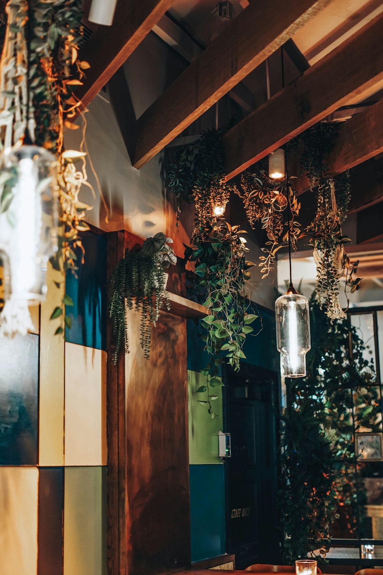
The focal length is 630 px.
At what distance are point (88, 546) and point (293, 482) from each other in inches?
123

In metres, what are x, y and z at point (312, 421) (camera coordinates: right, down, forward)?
(1.17, 1.29, 6.07)

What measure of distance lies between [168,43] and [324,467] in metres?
3.99

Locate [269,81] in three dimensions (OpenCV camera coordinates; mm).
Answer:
(599, -1588, 4844)

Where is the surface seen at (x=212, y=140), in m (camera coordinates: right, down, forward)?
(0.16, -1.07, 4.58)

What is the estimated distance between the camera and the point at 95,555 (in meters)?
3.33

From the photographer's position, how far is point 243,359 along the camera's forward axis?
19.0ft

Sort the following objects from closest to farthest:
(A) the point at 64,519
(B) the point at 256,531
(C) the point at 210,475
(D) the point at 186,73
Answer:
(A) the point at 64,519 → (D) the point at 186,73 → (C) the point at 210,475 → (B) the point at 256,531

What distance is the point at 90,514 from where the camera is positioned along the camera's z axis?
334cm

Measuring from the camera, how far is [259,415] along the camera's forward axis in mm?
6293

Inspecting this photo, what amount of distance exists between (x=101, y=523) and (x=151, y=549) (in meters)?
0.40

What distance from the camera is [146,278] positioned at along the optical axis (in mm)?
3555

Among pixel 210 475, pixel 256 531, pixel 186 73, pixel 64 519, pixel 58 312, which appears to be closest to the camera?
pixel 58 312

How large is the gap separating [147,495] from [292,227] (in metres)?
2.36

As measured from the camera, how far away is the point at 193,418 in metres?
4.74

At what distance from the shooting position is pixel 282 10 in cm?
314

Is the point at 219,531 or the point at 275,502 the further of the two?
the point at 275,502

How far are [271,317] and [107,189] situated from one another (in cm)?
315

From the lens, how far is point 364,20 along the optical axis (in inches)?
168

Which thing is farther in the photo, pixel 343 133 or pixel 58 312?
pixel 343 133

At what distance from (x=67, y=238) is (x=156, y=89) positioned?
10.00 feet

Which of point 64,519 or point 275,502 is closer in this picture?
point 64,519

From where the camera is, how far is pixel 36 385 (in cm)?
304
